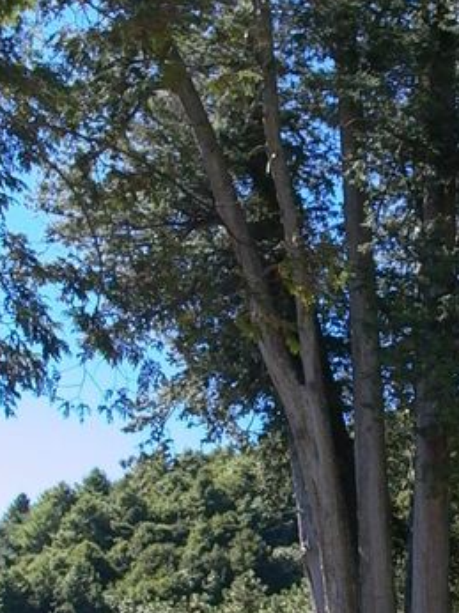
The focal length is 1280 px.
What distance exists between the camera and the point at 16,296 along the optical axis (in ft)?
31.3

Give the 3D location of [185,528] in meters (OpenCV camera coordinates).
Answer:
(-2.15, 10.76, 61.74)

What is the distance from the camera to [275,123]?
19.6m

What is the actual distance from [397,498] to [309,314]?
3.94 metres

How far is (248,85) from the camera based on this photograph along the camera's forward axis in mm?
20145

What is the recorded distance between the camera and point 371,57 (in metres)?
19.0

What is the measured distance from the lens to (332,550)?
18.3m

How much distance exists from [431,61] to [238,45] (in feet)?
9.84

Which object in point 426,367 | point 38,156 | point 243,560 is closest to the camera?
point 38,156

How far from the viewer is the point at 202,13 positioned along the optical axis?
1182 centimetres

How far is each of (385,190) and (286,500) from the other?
21.0ft

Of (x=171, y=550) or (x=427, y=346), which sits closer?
(x=427, y=346)

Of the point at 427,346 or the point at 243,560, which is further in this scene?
the point at 243,560

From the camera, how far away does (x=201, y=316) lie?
19126mm

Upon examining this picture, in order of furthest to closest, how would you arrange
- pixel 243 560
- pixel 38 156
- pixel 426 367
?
pixel 243 560 → pixel 426 367 → pixel 38 156

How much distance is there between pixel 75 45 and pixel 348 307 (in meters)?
8.30

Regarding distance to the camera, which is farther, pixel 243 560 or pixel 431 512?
pixel 243 560

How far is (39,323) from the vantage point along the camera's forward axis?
30.9 ft

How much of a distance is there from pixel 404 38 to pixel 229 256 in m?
4.17

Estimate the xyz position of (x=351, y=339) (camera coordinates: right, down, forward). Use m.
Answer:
(1.86, 0.50, 19.39)

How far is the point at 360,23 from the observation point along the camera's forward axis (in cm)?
1909

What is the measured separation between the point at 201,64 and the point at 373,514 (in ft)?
24.0

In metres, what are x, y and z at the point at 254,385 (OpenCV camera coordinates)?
(0.40, 1.27, 20.66)
